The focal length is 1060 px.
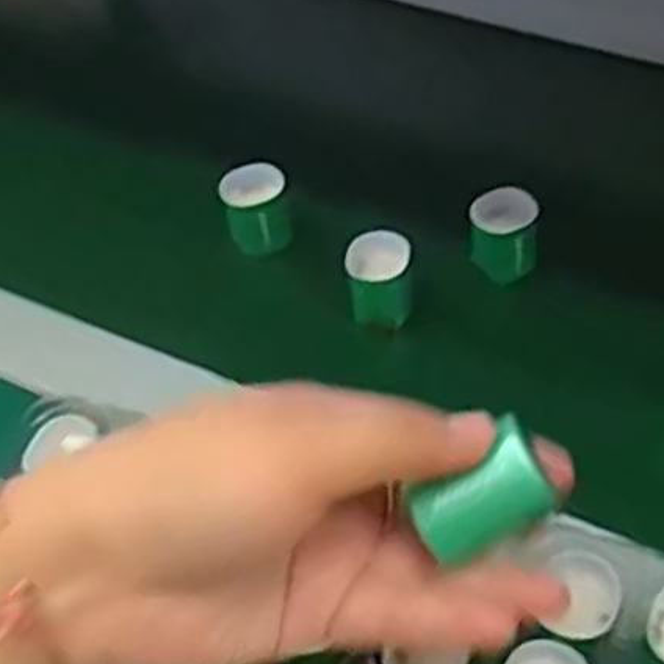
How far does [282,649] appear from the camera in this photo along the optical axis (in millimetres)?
297

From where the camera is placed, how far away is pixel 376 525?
0.310 meters

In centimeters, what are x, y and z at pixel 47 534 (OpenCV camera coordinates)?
(-7.0, 5.0, 26.5)

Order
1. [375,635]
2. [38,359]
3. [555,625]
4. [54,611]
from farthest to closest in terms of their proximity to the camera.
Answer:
[38,359]
[555,625]
[375,635]
[54,611]

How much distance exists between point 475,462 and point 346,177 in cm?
106.9

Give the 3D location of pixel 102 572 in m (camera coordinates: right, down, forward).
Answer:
(-0.057, 0.060, 0.266)

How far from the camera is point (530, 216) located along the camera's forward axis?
1.610ft

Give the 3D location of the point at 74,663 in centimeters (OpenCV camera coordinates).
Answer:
(-6.5, 8.4, 27.3)

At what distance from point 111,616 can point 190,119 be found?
3.737ft

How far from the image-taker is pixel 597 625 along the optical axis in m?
0.350

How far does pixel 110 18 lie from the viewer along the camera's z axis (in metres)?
1.430

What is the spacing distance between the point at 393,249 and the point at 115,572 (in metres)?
0.253

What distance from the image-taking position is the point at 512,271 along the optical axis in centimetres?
50.2

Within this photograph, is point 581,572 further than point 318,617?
Yes

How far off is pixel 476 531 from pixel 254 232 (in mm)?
268

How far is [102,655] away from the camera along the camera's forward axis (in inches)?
10.83

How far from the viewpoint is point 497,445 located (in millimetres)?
286

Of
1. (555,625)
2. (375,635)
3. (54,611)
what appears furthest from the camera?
(555,625)

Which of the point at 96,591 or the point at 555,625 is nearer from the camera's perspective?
the point at 96,591

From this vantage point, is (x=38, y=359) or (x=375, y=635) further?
(x=38, y=359)

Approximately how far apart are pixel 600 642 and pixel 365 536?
3.78 inches

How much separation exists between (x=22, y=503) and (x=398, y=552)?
0.341 feet

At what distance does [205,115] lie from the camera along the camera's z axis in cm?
138.5
